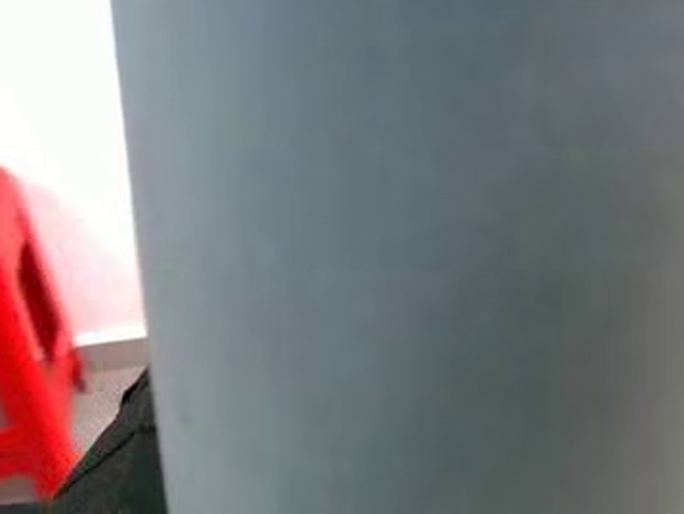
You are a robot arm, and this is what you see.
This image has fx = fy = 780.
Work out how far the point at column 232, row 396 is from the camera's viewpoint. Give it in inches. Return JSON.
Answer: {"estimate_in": 2.1}
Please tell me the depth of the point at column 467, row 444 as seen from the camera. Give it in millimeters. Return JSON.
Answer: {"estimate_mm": 48}
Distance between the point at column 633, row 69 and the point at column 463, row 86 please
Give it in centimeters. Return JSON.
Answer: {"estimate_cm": 0.8}
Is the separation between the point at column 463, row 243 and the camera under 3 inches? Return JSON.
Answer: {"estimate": true}
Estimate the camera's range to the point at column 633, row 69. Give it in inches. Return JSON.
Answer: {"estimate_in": 1.5}
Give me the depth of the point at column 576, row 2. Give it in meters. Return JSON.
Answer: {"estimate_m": 0.038}
